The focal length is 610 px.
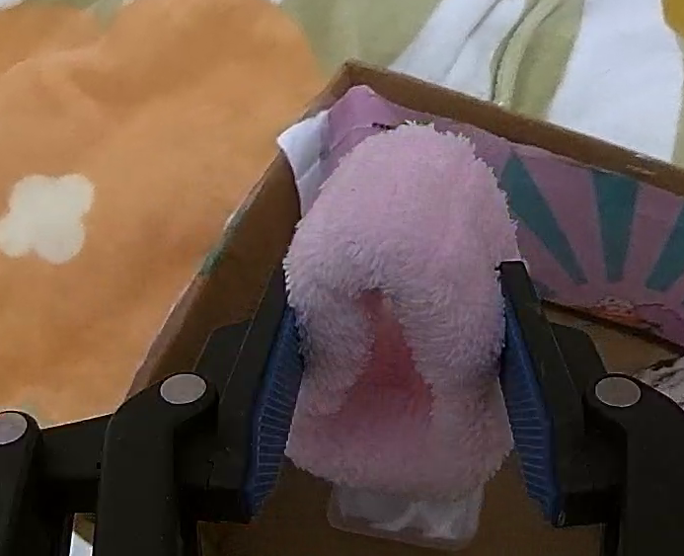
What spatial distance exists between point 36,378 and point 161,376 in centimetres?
10.8

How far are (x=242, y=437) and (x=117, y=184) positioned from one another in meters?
0.20

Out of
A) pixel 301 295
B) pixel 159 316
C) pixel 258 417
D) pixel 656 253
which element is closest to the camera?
pixel 258 417

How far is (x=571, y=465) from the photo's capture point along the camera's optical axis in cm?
7.2

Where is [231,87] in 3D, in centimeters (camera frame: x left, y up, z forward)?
(5.2, 8.6, 26.9)

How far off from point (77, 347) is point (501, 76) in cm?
25.3

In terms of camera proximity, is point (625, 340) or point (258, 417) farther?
point (625, 340)

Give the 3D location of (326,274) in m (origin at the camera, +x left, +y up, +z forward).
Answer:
(0.002, 0.001, 0.097)

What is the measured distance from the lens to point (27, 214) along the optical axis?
23.7 centimetres

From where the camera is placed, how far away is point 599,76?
300 millimetres

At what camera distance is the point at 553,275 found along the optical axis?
0.24m

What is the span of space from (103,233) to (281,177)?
0.10 meters

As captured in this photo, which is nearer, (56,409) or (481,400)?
(481,400)

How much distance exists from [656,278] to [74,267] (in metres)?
0.23

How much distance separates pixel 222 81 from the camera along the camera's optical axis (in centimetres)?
27.0

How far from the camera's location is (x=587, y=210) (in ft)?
0.68

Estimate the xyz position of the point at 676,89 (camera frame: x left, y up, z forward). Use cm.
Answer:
(-18.7, 9.8, 29.1)

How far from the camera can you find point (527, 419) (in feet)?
0.28

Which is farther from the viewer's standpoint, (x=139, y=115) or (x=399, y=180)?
(x=139, y=115)

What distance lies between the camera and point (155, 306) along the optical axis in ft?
0.80

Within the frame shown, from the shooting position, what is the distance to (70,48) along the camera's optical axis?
0.27 meters

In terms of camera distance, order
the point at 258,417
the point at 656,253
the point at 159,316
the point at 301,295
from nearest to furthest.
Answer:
1. the point at 258,417
2. the point at 301,295
3. the point at 656,253
4. the point at 159,316

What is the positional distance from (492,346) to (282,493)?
5.76 inches
